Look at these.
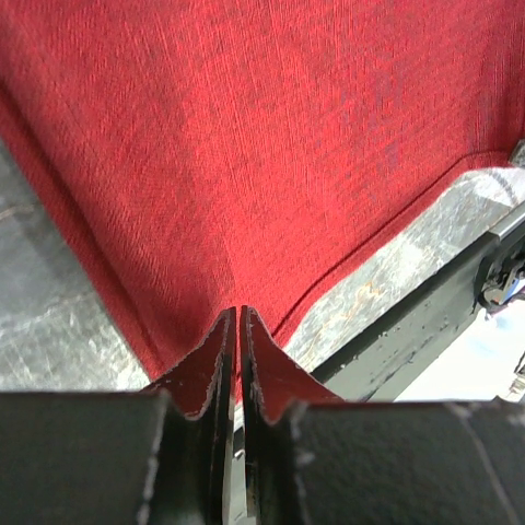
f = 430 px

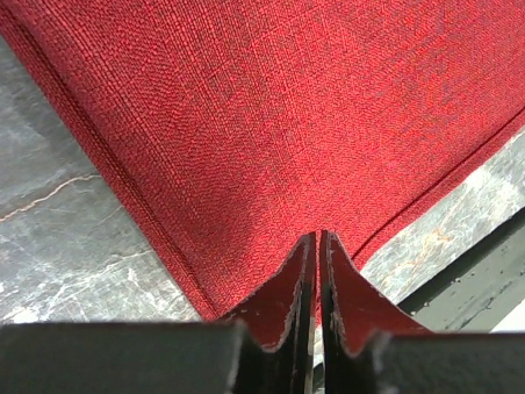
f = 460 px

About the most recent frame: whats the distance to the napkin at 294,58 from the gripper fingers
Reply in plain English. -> The gap between the jaw tips and the napkin at 294,58 is about 6.0 cm.
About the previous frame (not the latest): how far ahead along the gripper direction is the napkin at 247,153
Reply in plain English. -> In the gripper's forward direction, the gap from the tips to the napkin at 247,153 measures 3.8 cm.
